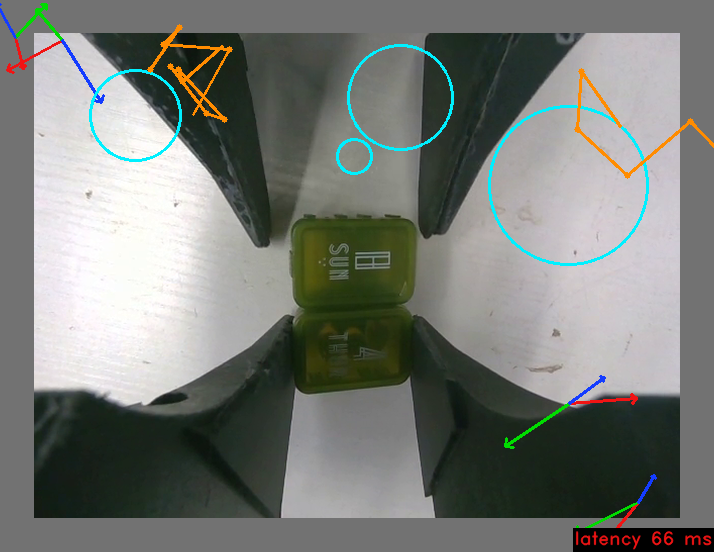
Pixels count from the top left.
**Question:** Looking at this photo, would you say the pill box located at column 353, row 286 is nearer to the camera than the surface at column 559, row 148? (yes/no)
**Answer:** yes

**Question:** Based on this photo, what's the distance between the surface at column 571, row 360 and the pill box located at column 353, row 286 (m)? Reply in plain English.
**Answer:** The pill box located at column 353, row 286 lies at a distance from the surface at column 571, row 360 of about 0.112 m.

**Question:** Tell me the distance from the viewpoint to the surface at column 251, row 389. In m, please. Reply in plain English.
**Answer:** Along the camera's viewing axis, the surface at column 251, row 389 is 0.082 m out.

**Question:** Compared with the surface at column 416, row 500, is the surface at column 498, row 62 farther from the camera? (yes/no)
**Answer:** no

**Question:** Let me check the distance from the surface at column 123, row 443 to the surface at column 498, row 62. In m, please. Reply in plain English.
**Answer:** The straight-line distance between the surface at column 123, row 443 and the surface at column 498, row 62 is 0.096 m.

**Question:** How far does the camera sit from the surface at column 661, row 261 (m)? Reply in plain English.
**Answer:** Looking through the camera, the surface at column 661, row 261 is about 0.172 m away.

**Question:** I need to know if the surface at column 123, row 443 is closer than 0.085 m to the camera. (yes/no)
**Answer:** yes

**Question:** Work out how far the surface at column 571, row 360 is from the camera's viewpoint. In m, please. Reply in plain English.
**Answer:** The distance between the camera and the surface at column 571, row 360 comes out to 0.173 m.

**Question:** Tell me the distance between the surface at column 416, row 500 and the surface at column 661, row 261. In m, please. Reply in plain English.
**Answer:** distance from the surface at column 416, row 500 to the surface at column 661, row 261 is roughly 0.151 m

